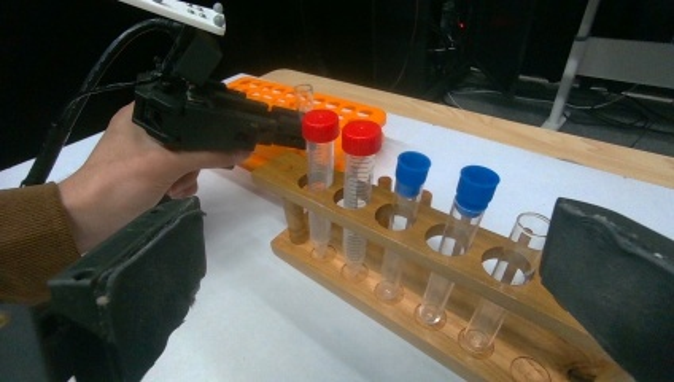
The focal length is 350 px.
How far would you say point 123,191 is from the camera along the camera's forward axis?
233mm

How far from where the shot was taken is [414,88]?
5.446 ft

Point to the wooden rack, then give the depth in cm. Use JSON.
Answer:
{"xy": [445, 263], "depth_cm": 16.3}

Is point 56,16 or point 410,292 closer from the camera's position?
point 410,292

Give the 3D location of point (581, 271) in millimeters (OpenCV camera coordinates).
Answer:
(53, 18, 75)

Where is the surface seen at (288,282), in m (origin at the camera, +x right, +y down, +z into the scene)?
(-0.037, 0.071, 0.267)

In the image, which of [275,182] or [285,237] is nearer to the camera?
[275,182]

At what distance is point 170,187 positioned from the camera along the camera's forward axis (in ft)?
0.870

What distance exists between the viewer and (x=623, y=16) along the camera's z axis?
1.476 metres

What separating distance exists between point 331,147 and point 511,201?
205 mm

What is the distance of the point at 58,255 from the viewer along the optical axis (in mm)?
212

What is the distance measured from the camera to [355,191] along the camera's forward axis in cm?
19.6

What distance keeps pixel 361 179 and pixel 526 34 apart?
5.159 ft

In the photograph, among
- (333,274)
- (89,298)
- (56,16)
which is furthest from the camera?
(56,16)

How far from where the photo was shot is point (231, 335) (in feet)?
0.776

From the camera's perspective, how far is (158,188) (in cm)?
24.7

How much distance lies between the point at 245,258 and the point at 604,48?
5.383 ft

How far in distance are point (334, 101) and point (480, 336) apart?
29.3cm
